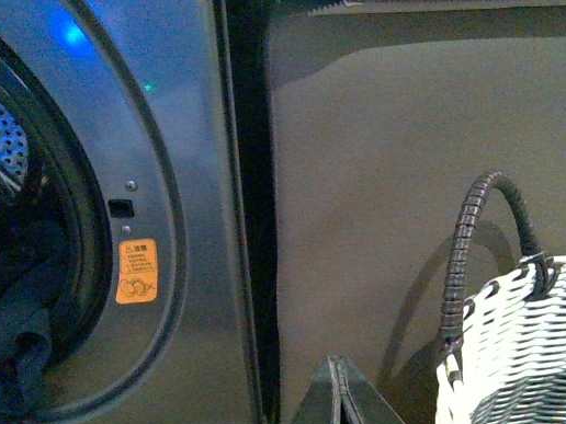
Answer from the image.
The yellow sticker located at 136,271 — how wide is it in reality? Probably around 3.4cm.
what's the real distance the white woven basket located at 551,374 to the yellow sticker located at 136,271 It comes to 38.4cm.
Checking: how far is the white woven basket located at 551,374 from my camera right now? Roughly 39.9cm.
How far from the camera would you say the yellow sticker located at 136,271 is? Estimated at 36.9cm.
